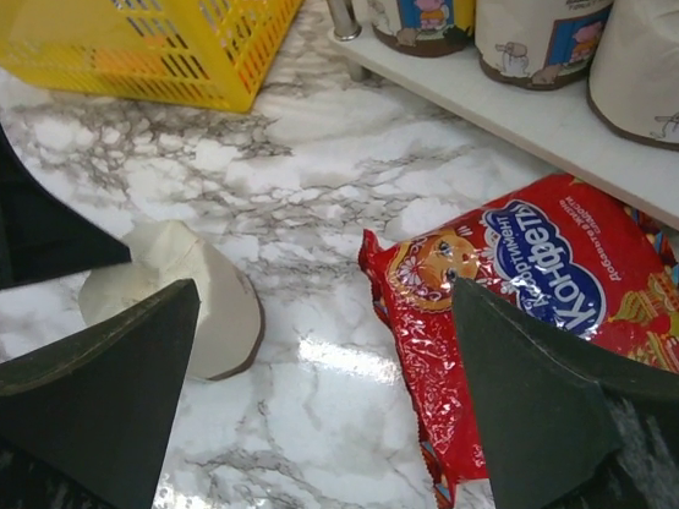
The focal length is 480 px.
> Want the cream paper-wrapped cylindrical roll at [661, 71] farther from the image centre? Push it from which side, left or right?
left
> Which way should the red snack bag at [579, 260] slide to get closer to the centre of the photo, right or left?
left
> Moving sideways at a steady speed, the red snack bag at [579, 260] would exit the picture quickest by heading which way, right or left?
right
